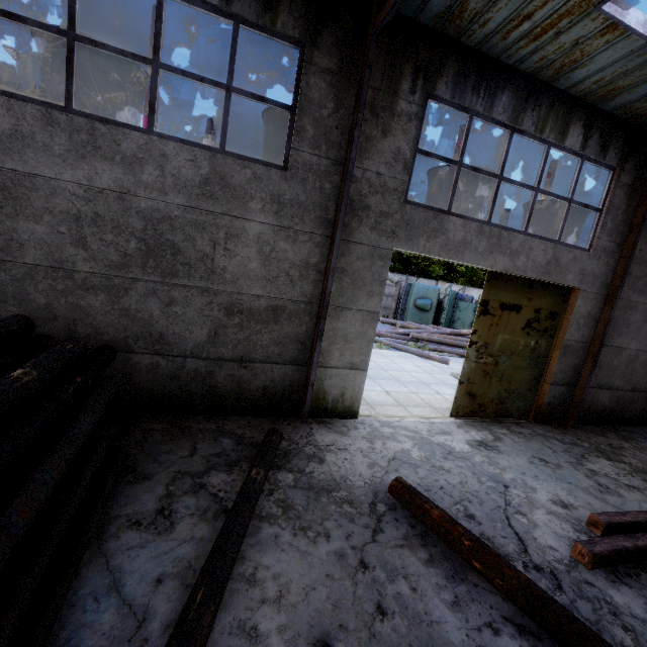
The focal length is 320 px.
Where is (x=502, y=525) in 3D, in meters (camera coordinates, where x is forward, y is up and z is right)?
(4.84, -3.02, 2.69)

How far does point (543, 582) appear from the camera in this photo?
3.97 m

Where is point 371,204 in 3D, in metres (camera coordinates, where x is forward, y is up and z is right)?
(6.40, 2.35, 0.95)

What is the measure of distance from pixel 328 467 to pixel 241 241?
13.9 ft

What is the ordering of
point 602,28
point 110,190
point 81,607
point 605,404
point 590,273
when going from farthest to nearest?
point 605,404 → point 590,273 → point 602,28 → point 110,190 → point 81,607

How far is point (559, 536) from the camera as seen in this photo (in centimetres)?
482

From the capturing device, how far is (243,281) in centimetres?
604

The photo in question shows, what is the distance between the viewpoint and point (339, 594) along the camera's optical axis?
11.1 feet

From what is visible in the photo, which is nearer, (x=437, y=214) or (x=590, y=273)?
(x=437, y=214)

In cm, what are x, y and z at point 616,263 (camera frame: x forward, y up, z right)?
(865, 161, 782)

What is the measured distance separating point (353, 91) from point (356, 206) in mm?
1971

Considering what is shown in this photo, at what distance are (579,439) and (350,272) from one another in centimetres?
779

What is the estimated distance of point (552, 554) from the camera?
4.45 m

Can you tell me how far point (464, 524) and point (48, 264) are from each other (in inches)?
296

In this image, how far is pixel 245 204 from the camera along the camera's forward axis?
5.75m

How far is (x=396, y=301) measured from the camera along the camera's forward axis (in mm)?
24297

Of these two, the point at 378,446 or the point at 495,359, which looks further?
the point at 495,359

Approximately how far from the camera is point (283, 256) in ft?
20.1

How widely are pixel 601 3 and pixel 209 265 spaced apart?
24.8 feet

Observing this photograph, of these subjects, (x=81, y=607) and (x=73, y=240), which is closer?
(x=81, y=607)

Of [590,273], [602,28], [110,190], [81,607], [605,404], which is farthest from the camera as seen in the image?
[605,404]

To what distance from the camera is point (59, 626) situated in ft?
8.84

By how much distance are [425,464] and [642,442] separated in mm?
7887
